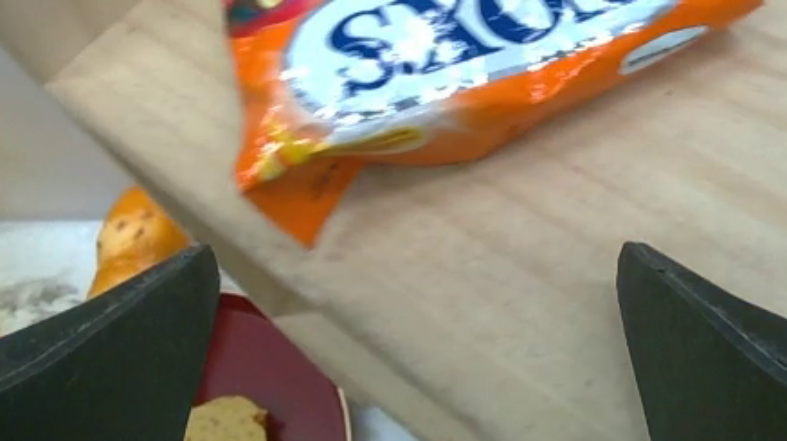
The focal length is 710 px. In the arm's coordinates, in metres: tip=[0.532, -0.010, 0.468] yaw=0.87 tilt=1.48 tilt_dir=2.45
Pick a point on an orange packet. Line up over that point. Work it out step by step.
Orange packet: at (456, 0)
Where the gripper would land: (429, 299)
Gap right in the image: about 0.013 m
Gap up in the image: about 0.056 m
Image right, in the arm's axes = (cos(yaw), sin(yaw)) = (cos(0.87), sin(0.87)) = (0.645, 0.764)
Image up, in the arm's axes = (-sin(yaw), cos(yaw)) = (-0.764, 0.645)
Move = gap right * image right + gap up * image up = 0.013 * (0.645, 0.764) + 0.056 * (-0.764, 0.645) = (-0.034, 0.046) m
Goal = tip + move = (0.532, -0.010) + (-0.034, 0.046) = (0.498, 0.036) m
Distance to move = sqrt((-0.034)^2 + 0.046^2) = 0.057 m
Lined up already (within 0.02 m)? 0.057 >= 0.02, so no
